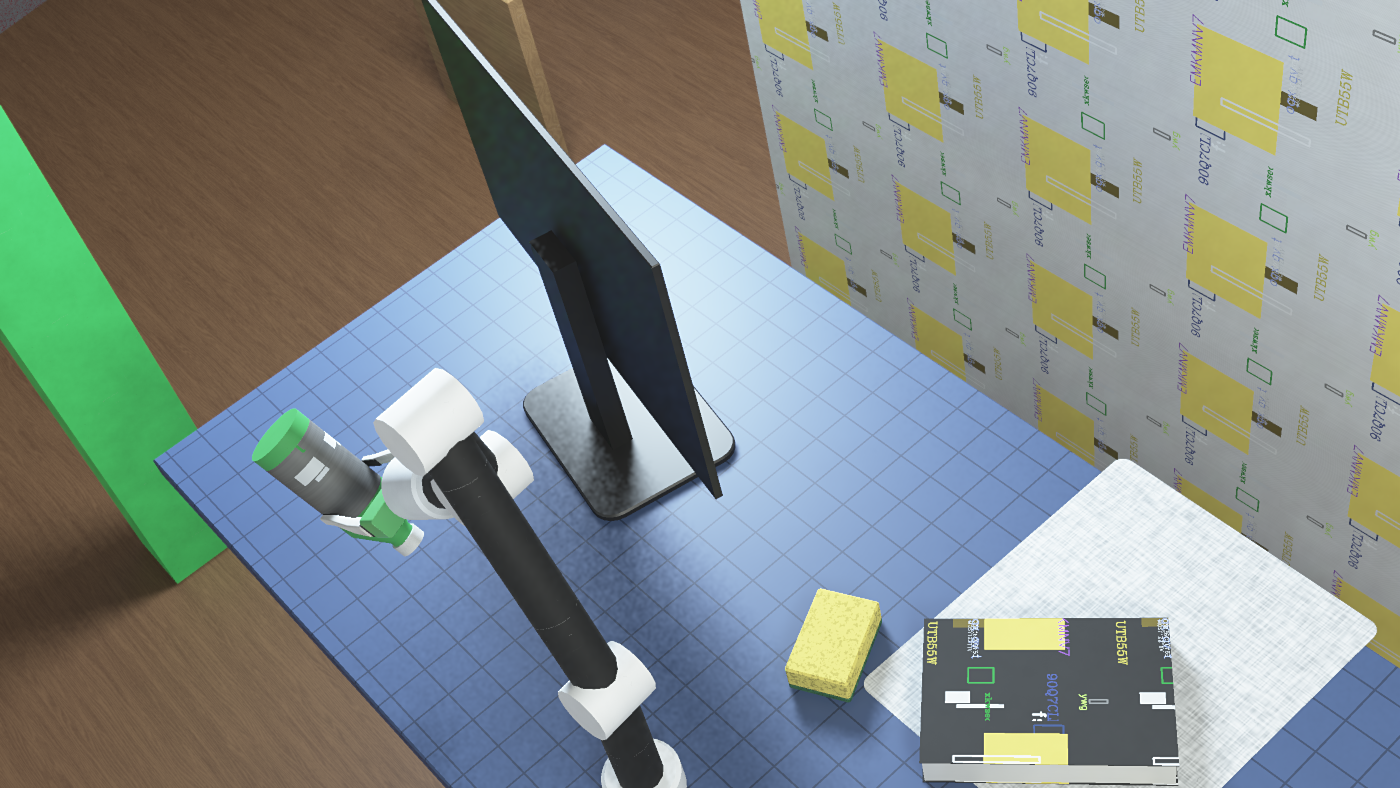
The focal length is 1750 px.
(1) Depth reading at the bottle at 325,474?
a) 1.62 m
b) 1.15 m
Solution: a
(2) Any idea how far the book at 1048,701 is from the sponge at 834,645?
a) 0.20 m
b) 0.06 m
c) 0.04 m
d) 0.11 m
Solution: a
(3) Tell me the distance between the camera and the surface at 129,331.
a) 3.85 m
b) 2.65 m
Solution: b
